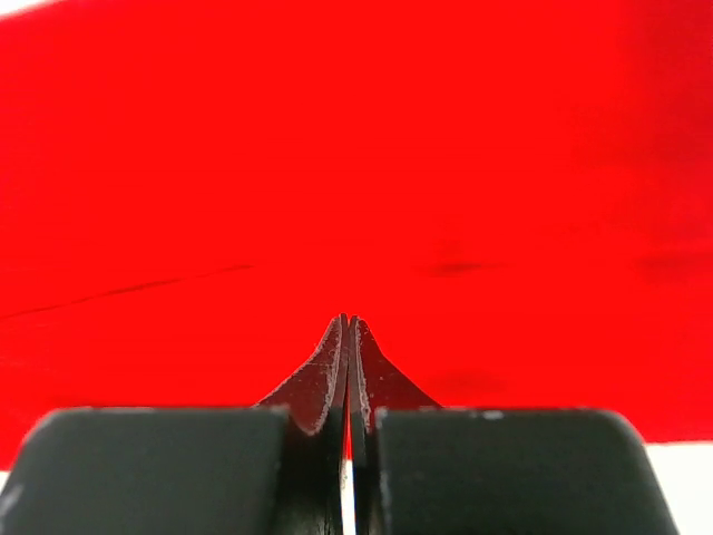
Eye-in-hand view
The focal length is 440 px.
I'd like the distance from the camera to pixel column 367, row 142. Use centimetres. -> around 17.9 centimetres
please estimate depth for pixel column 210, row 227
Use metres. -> around 0.202 metres
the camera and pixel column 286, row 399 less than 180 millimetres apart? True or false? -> true
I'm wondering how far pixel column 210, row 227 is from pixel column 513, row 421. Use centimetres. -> around 18.8 centimetres
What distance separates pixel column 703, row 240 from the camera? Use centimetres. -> around 16.4 centimetres
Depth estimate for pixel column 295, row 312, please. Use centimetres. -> around 20.4 centimetres
